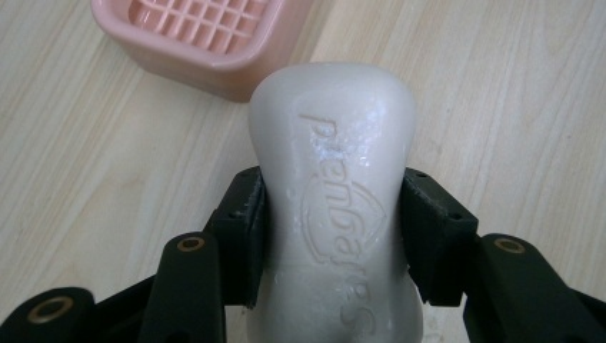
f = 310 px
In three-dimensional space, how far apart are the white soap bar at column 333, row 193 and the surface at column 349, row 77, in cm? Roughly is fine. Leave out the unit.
3
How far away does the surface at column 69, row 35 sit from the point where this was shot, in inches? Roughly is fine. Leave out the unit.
7
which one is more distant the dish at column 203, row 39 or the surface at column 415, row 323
dish at column 203, row 39
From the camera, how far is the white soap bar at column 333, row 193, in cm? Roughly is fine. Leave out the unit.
7
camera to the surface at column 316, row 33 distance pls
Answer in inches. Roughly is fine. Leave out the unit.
6
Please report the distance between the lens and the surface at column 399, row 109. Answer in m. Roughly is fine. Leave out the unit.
0.08
